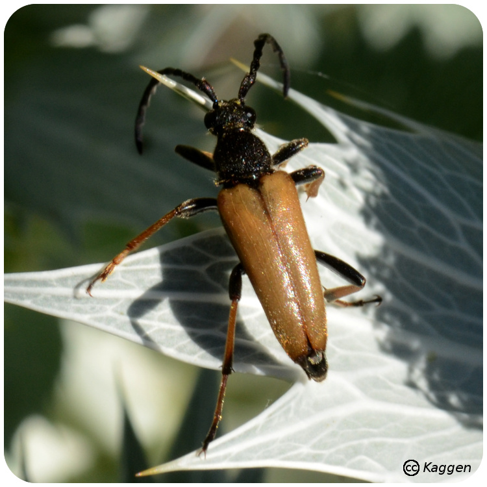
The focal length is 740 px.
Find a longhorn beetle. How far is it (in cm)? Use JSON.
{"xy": [258, 225], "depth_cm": 3.6}
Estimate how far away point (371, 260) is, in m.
0.035
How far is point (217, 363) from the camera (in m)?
0.032
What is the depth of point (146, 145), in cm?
4.1
